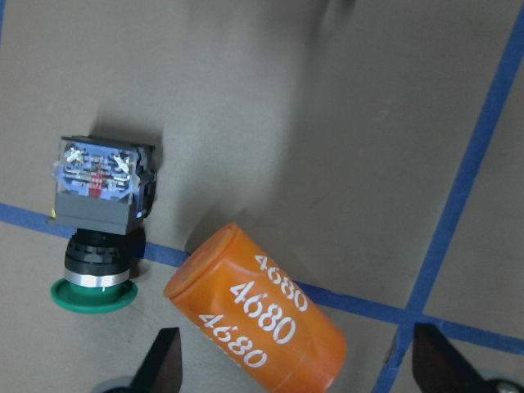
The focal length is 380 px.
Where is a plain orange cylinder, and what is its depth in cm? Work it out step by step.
Position in the image: (230, 288)
Edges: (228, 353), (296, 285)
Size in pixels = √((296 − 228)² + (353 − 285)²) = 96 px
Physical size ≈ 4.3 cm
Distance = focal length × physical size / size in pixels = 380 × 4.3 / 96 = 17.0 cm
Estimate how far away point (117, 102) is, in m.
0.186
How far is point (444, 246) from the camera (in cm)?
20.3
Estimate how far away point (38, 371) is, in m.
0.220
